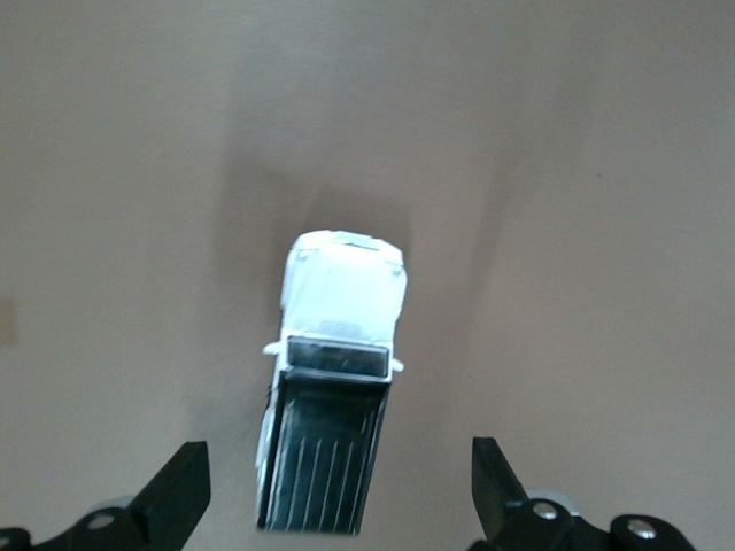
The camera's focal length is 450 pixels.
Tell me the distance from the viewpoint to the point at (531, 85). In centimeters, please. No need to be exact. 20 cm
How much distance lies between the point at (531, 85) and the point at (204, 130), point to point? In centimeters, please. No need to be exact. 14 cm
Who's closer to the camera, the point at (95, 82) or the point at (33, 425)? The point at (95, 82)
